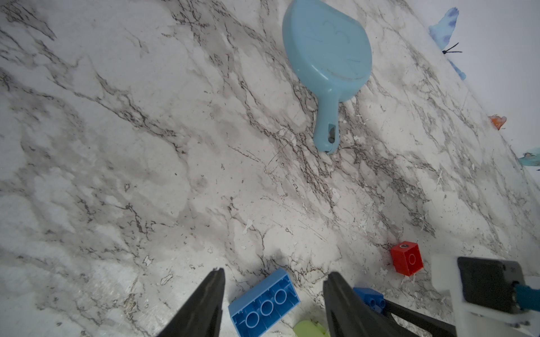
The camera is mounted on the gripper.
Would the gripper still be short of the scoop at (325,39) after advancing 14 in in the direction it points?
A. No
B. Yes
A. No

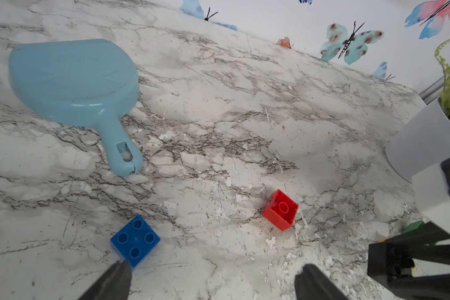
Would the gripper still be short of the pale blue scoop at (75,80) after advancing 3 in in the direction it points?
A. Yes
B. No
A. Yes

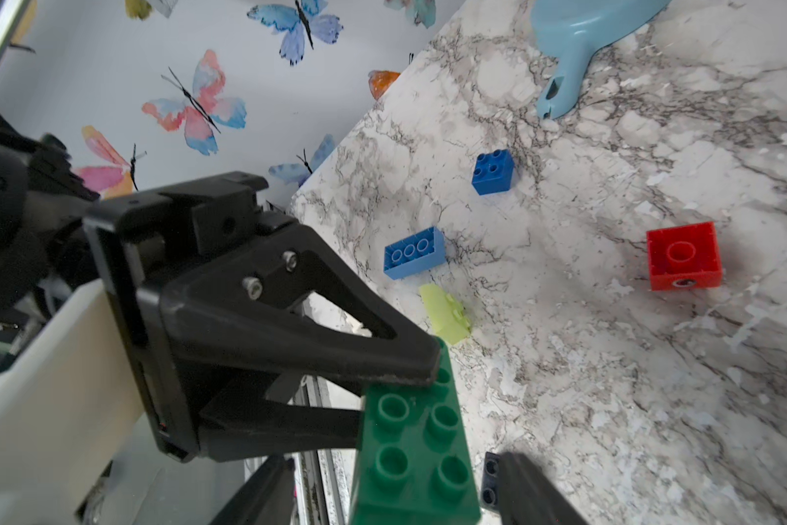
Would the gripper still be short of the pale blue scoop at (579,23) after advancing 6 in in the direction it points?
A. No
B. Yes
B. Yes

